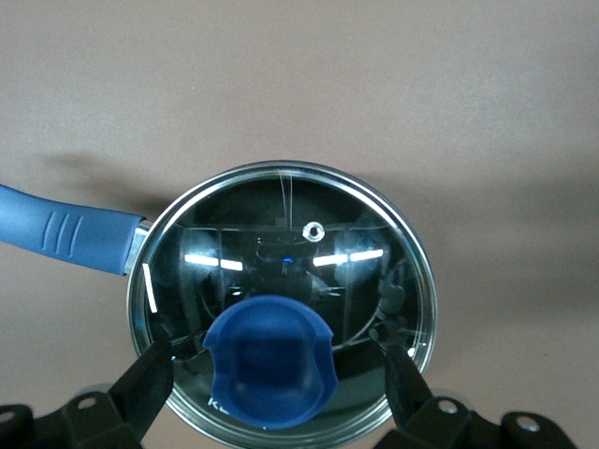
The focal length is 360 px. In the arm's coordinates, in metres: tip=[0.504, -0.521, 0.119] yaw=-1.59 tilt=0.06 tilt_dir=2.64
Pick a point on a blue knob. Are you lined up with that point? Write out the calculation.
Blue knob: pixel (269, 341)
Where the gripper would land: (279, 365)
Gap right in the picture ≈ -0.005 m
Gap up in the picture ≈ 0.012 m
Picture right, in the arm's axes = (cos(yaw), sin(yaw)) = (cos(-1.59), sin(-1.59)) = (-0.019, -1.000)
Picture up, in the arm's axes = (-sin(yaw), cos(yaw)) = (1.000, -0.019)
Move = gap right × picture right + gap up × picture up = -0.005 × (-0.019, -1.000) + 0.012 × (1.000, -0.019) = (0.012, 0.005) m
Goal = tip + move = (0.504, -0.521) + (0.012, 0.005) = (0.516, -0.516) m
Distance to move = √(0.012² + 0.005²) = 0.013 m
Lined up (within 0.02 m)? 0.013 < 0.02, so yes
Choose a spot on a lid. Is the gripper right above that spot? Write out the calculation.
Lid: pixel (298, 231)
Where the gripper would land: (279, 365)
Gap right in the picture ≈ 0.007 m
Gap up in the picture ≈ 0.054 m
Picture right, in the arm's axes = (cos(yaw), sin(yaw)) = (cos(-1.59), sin(-1.59)) = (-0.019, -1.000)
Picture up, in the arm's axes = (-sin(yaw), cos(yaw)) = (1.000, -0.019)
Move = gap right × picture right + gap up × picture up = 0.007 × (-0.019, -1.000) + 0.054 × (1.000, -0.019) = (0.054, -0.008) m
Goal = tip + move = (0.504, -0.521) + (0.054, -0.008) = (0.558, -0.529) m
Distance to move = √(0.054² + (-0.008)²) = 0.055 m
Lined up (within 0.02 m)? 0.055 ≥ 0.02, so no
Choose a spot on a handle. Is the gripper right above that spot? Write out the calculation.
Handle: pixel (92, 238)
Where the gripper would land: (279, 365)
Gap right in the picture ≈ -0.108 m
Gap up in the picture ≈ 0.053 m
Picture right, in the arm's axes = (cos(yaw), sin(yaw)) = (cos(-1.59), sin(-1.59)) = (-0.019, -1.000)
Picture up, in the arm's axes = (-sin(yaw), cos(yaw)) = (1.000, -0.019)
Move = gap right × picture right + gap up × picture up = -0.108 × (-0.019, -1.000) + 0.053 × (1.000, -0.019) = (0.055, 0.107) m
Goal = tip + move = (0.504, -0.521) + (0.055, 0.107) = (0.559, -0.414) m
Distance to move = √(0.055² + 0.107²) = 0.120 m
Lined up (within 0.02 m)? 0.120 ≥ 0.02, so no
